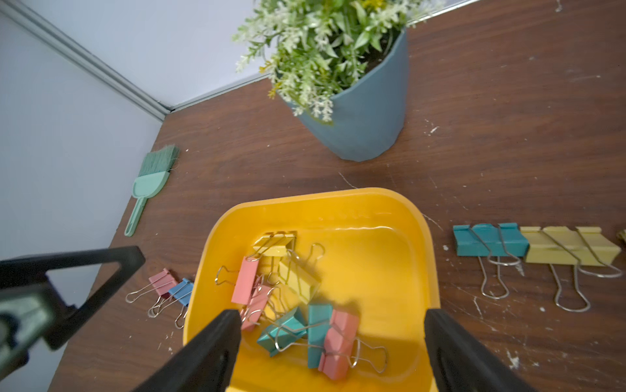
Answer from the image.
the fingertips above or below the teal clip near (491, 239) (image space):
below
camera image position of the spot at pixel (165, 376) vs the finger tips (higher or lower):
lower
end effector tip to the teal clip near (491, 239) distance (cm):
18.0
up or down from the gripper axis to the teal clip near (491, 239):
down
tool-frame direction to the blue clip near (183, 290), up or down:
down
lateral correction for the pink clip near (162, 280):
left
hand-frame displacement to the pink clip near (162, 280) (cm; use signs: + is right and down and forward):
-26.4, 18.3, 19.8
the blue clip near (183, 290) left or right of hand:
left
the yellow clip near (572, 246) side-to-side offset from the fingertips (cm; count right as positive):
19.3
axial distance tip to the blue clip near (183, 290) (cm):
17.0
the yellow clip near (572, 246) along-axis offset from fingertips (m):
0.076
